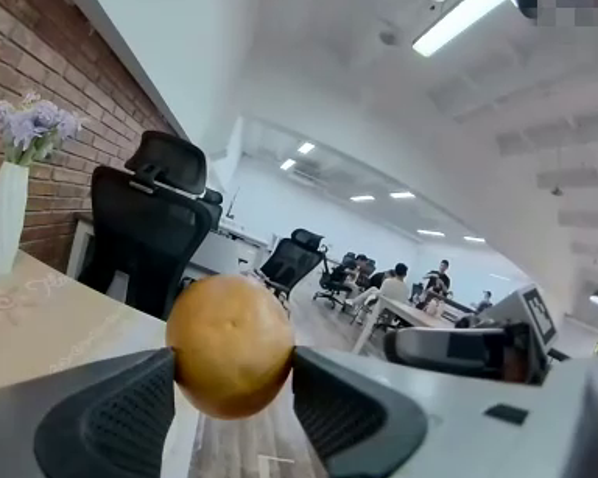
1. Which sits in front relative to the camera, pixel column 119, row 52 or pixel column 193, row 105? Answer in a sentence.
Pixel column 119, row 52 is in front.
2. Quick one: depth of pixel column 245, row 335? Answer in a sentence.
Its depth is about 0.09 meters.
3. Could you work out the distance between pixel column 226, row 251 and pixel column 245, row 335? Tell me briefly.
Somewhere around 1.39 meters.
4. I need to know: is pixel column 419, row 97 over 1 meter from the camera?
Yep.
